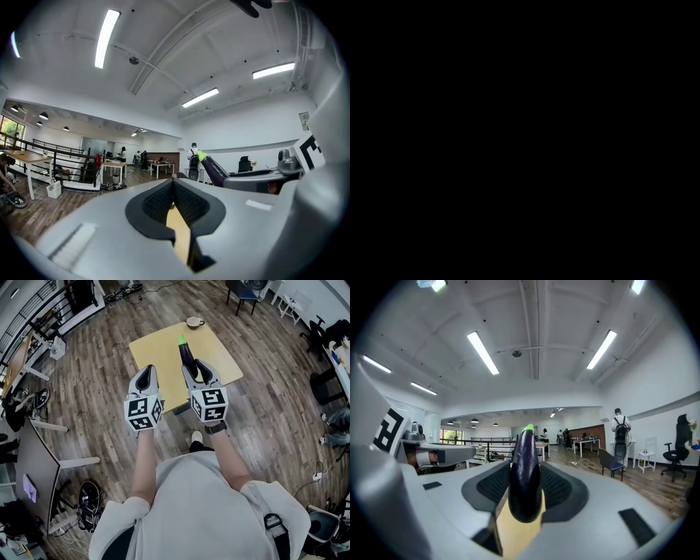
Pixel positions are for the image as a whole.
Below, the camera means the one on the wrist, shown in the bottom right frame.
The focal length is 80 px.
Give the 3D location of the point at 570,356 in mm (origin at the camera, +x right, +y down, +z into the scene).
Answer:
(1486, -2200, 2157)

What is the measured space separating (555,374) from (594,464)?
3.88 metres

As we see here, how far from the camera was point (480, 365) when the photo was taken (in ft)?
8.24

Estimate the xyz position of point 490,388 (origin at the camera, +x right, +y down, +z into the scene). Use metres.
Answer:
(-1.647, -1.538, 3.467)

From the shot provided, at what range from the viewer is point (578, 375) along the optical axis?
9.035 ft

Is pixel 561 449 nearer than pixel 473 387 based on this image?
No

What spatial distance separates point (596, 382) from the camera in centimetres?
289.1

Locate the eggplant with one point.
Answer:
(526,471)

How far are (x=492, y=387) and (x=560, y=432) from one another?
5353 mm

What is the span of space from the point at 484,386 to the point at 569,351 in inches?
148.96

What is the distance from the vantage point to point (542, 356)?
2.17 metres

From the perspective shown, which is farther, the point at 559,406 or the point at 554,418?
the point at 554,418

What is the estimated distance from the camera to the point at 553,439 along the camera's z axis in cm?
596.1

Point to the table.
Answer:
(514, 534)

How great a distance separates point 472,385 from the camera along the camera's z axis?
11.851 ft

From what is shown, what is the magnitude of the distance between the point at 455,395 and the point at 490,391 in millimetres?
2380

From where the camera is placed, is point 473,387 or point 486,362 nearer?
point 486,362

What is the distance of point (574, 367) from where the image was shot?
8.611 feet

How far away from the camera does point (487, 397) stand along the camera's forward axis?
11.218 ft
